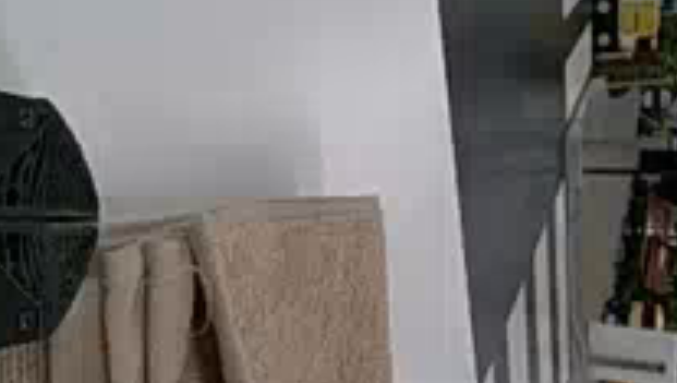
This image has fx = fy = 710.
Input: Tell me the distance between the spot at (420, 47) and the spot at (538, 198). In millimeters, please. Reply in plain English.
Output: The distance is about 5126 millimeters.
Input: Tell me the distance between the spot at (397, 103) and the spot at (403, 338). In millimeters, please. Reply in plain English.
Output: The distance is about 174 millimeters.
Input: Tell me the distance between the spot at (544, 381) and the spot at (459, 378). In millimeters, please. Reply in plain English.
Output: The distance is about 5556 millimeters.
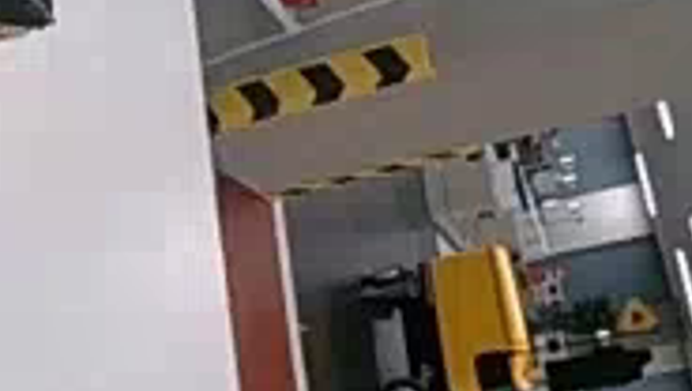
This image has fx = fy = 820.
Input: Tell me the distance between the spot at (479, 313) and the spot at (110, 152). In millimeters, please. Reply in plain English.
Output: The distance is about 3646 millimeters.
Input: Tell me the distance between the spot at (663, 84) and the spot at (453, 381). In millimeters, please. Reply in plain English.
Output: The distance is about 1930 millimeters.
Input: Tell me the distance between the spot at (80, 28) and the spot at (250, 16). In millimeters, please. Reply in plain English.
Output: The distance is about 1877 millimeters.
